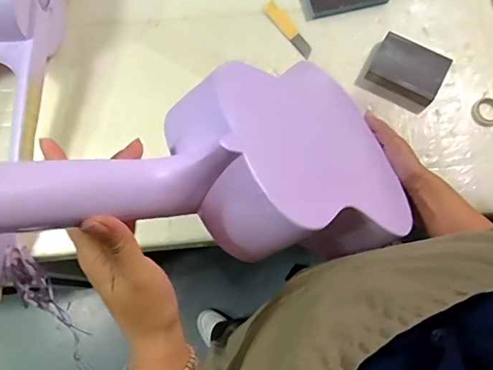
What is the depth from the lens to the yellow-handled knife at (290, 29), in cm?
64.8
